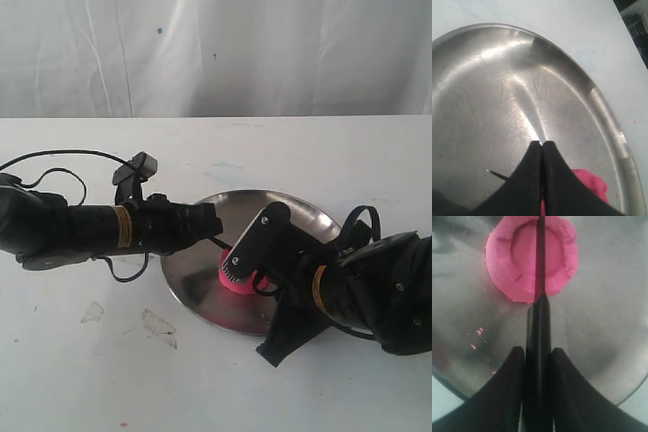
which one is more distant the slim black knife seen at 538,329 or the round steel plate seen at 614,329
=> The round steel plate
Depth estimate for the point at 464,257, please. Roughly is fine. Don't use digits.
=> Sixteen centimetres
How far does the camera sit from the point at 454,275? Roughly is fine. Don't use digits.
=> Fifteen centimetres
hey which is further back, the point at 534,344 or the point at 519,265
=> The point at 519,265
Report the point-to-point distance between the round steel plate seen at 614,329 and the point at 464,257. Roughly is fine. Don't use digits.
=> Fourteen centimetres
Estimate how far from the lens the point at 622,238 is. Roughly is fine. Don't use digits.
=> Twenty-three centimetres
